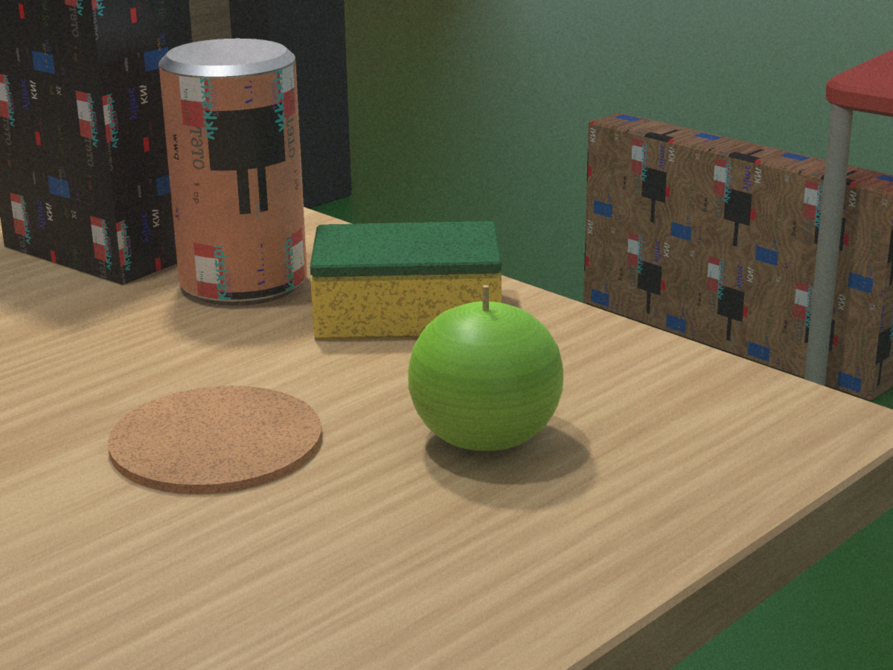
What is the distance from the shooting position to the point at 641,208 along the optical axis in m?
2.23

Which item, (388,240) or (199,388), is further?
(388,240)

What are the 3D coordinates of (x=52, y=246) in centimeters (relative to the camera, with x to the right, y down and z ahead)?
(-21.2, -4.8, 78.8)

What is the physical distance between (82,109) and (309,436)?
0.24m

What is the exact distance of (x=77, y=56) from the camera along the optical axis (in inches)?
28.42

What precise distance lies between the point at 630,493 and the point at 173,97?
0.981 feet

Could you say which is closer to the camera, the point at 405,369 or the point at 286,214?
the point at 405,369

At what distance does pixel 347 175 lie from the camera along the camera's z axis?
2.87 metres

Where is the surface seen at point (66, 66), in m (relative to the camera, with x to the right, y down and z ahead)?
(-0.190, -0.134, 0.730)

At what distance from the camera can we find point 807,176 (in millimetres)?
2002

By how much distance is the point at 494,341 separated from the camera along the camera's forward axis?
56.3 centimetres

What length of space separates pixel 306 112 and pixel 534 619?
233.9 centimetres

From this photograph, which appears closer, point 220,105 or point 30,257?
point 220,105

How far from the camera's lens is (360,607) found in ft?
1.62

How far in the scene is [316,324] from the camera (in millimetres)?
691

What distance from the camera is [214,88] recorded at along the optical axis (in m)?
0.69

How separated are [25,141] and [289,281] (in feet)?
0.54

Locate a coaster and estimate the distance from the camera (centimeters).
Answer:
(214, 439), 59.6 centimeters

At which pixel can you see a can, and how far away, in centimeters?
[234,169], 70.2 centimeters
